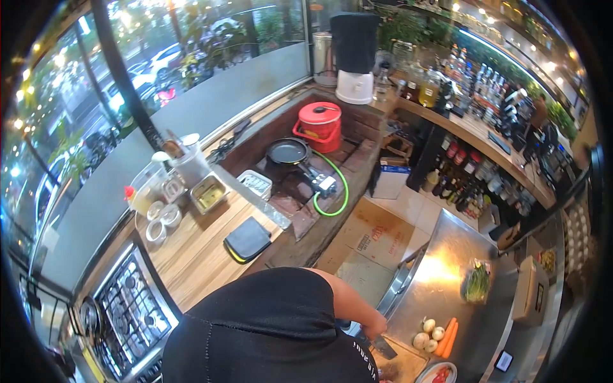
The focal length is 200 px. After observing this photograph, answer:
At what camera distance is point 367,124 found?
1.243 meters

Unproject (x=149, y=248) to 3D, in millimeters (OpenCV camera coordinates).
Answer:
(-698, 264, 670)

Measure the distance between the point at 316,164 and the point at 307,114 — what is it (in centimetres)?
34.5

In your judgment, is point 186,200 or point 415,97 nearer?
point 186,200

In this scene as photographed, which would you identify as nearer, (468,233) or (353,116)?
(468,233)

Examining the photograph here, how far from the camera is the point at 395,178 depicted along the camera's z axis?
64.68 inches

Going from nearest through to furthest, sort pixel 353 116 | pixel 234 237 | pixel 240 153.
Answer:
1. pixel 234 237
2. pixel 240 153
3. pixel 353 116

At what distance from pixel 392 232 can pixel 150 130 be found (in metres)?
1.918

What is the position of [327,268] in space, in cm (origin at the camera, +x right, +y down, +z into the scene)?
(19.4, 60.5, 145.8)

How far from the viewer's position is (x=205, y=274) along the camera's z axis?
62.3cm

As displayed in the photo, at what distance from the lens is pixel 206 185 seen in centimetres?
85.0

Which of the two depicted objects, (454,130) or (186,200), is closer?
(186,200)

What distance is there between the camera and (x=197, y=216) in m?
0.779

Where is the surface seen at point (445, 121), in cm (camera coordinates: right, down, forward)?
(109.8, -53.4, 115.1)

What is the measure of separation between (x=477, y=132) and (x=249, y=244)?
5.975 ft

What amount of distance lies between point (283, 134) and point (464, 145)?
5.169 ft

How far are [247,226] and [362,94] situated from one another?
3.485ft

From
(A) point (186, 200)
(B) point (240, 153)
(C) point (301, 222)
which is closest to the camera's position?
(A) point (186, 200)

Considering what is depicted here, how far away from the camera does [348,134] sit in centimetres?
145.9

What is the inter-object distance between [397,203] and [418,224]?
0.309 metres

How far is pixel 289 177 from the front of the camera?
121.1 cm

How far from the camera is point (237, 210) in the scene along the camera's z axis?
2.581 ft

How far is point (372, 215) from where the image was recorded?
1740mm
